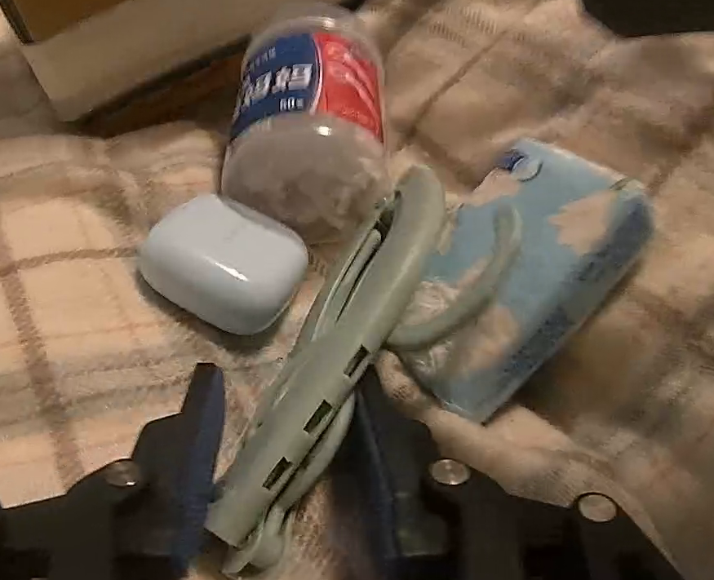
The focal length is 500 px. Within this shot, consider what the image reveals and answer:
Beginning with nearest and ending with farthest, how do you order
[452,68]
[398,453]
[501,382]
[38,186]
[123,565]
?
1. [123,565]
2. [398,453]
3. [501,382]
4. [38,186]
5. [452,68]

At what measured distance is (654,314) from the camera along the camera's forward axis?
10.8 centimetres

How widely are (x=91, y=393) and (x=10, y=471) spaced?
0.030 m

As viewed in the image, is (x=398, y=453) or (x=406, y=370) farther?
(x=406, y=370)

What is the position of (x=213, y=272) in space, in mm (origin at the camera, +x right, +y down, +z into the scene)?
(-41, -5, 141)

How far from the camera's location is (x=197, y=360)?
13.4 cm

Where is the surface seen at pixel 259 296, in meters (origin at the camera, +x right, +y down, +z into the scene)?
(-0.028, 0.002, 0.143)

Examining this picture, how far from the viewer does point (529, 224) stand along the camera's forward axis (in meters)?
0.123

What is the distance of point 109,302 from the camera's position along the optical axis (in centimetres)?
13.2

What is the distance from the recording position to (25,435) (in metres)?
0.095

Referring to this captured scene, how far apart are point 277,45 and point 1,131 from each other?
0.131 m

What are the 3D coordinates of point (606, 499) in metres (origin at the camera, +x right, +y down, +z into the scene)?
(0.044, 0.037, 0.074)

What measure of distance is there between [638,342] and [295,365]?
0.272 feet

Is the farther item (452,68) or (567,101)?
(452,68)

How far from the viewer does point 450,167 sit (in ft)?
0.588

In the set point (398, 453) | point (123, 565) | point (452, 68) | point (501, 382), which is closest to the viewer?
point (123, 565)

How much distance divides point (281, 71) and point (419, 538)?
0.500 ft

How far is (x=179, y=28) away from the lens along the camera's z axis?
0.179 meters

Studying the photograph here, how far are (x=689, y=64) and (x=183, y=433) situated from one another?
0.598 ft

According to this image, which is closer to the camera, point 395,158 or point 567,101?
point 567,101

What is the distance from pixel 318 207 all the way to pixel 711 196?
4.93 inches

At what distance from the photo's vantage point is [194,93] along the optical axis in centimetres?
20.7

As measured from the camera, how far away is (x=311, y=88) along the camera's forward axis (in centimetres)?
15.8
